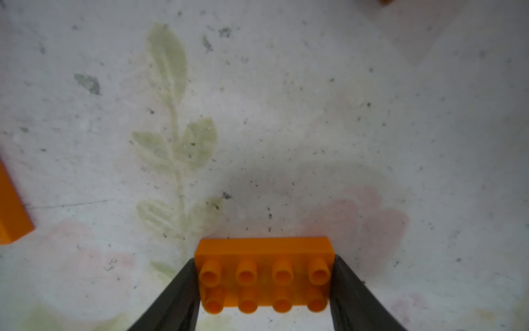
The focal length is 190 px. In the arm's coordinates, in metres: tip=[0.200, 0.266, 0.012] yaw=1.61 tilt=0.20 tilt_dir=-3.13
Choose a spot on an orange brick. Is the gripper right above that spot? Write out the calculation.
Orange brick: at (263, 286)
Spot straight below the gripper: (263, 267)
Gap right in the image ≈ 0.000 m
Gap up in the image ≈ -0.003 m
Image right, in the arm's axes = (cos(yaw), sin(yaw)) = (cos(1.61), sin(1.61)) = (-0.039, 0.999)
Image up, in the arm's axes = (-sin(yaw), cos(yaw)) = (-0.999, -0.039)
Move = gap right · image right + gap up · image up = 0.000 · (-0.039, 0.999) + (-0.003) · (-0.999, -0.039) = (0.003, 0.000) m
Goal = tip + move = (0.200, 0.266) + (0.003, 0.000) = (0.203, 0.266) m
Distance to move = √(0.003² + 0.000²) = 0.003 m
Lined up (within 0.02 m)? 0.003 < 0.02, so yes
